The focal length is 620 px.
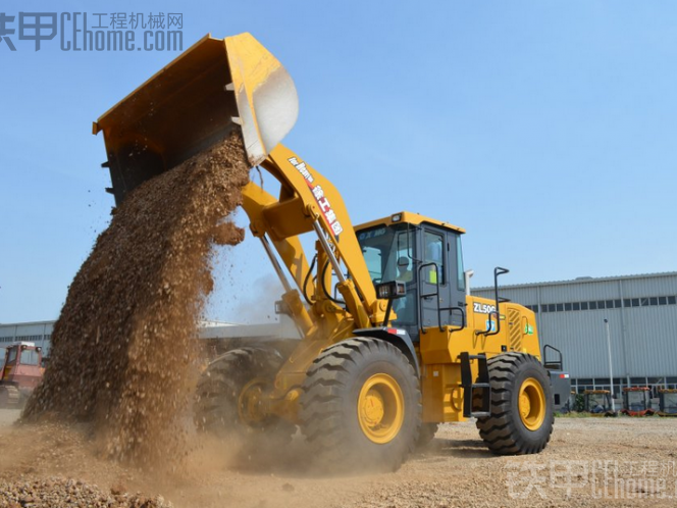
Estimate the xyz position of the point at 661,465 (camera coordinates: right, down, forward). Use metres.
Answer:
(3.52, 2.31, 6.66)

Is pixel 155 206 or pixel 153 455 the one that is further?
pixel 155 206

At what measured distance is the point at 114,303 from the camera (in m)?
5.62

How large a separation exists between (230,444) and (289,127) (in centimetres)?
347

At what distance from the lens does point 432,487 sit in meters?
5.31

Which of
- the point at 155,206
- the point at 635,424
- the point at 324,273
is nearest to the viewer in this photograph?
the point at 155,206

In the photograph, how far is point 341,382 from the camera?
582cm

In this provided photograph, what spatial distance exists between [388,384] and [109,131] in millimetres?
4067

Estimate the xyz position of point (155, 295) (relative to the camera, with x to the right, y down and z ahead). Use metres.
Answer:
(-1.56, 0.35, 5.31)

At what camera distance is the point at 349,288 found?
6991 millimetres

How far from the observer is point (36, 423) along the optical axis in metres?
5.47

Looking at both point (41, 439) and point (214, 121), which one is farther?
point (214, 121)

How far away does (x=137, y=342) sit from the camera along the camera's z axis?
5.19m

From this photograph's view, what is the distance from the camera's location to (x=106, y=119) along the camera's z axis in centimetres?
674

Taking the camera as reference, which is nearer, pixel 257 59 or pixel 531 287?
pixel 257 59

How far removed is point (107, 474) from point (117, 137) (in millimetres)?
3776

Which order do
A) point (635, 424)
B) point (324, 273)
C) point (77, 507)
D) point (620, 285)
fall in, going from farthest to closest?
point (620, 285) > point (635, 424) > point (324, 273) > point (77, 507)

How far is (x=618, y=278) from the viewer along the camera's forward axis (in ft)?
103

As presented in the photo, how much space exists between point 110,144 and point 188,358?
2.83 metres

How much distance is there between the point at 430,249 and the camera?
8.13m

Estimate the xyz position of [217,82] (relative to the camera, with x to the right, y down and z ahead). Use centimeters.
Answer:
(-123, -175, 630)

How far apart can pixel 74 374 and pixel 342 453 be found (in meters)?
2.52

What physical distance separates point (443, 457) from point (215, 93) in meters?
5.21
